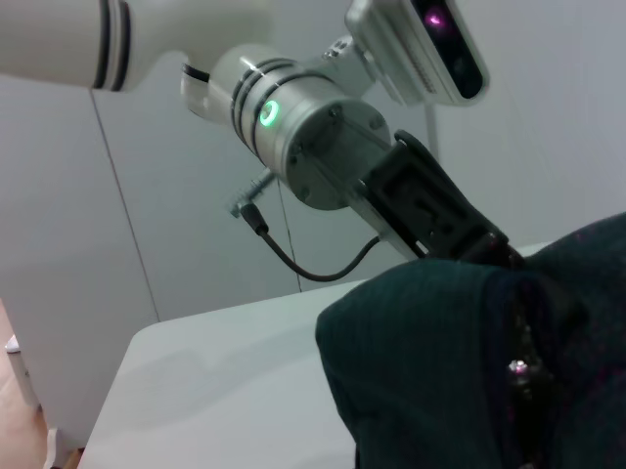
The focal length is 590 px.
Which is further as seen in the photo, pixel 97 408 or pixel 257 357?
pixel 97 408

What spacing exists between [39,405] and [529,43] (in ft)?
5.23

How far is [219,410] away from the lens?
17.89 inches

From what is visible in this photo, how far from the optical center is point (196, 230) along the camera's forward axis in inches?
55.39

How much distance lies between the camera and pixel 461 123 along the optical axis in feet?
3.65

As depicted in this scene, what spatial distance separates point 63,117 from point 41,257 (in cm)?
34.7

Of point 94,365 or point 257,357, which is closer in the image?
point 257,357

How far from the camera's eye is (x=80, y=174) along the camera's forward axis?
4.477 ft

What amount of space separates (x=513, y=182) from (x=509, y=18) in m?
0.25

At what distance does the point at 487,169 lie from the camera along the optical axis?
103.1 centimetres

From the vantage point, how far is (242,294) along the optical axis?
1.46 m

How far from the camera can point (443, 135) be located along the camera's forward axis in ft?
4.01

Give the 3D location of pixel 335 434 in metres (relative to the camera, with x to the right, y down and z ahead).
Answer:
(0.011, 0.137, 0.411)

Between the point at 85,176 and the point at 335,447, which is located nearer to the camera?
the point at 335,447

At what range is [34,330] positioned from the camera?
1.50 metres

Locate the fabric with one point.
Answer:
(440, 371)

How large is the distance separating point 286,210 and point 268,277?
176 mm

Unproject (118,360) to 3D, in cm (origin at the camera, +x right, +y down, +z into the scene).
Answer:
(-51.3, 31.6, 152.1)
